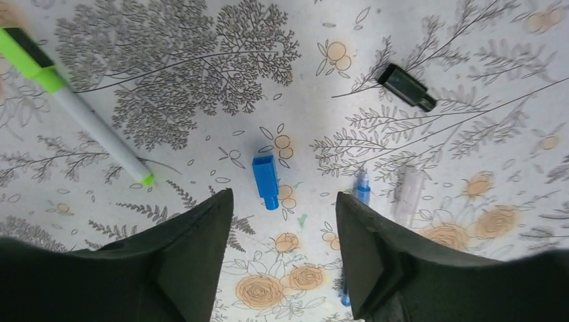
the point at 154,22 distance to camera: 6.0 inches.
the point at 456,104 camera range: 6.7 inches.
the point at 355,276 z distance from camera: 4.0 inches.
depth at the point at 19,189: 7.7 inches.
